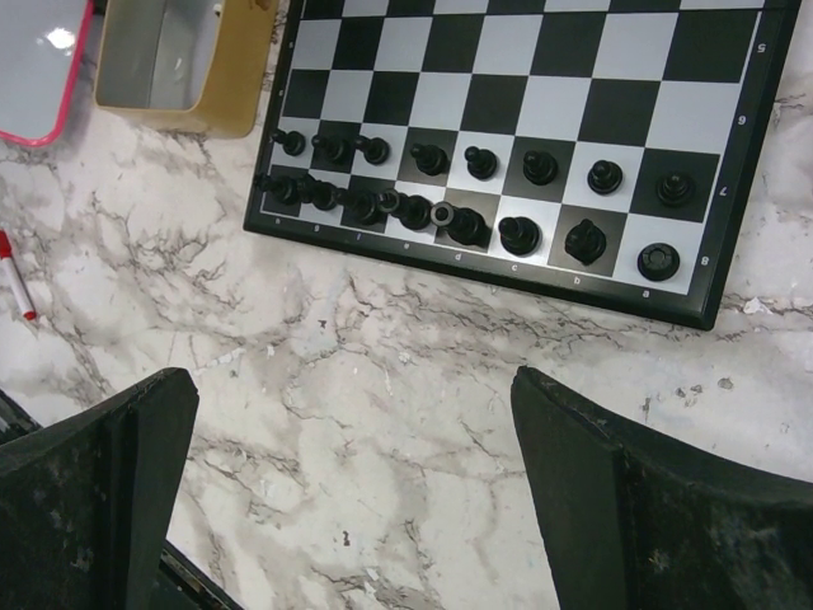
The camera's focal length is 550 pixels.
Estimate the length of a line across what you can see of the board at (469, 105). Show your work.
True size ≈ 28.0 cm
Opposite edges: (278, 65), (754, 165)
Size in the image = √((754 - 278)² + (165 - 65)²) = 486 px
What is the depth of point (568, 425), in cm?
10.6
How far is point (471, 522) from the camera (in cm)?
31.1
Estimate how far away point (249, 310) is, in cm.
39.3
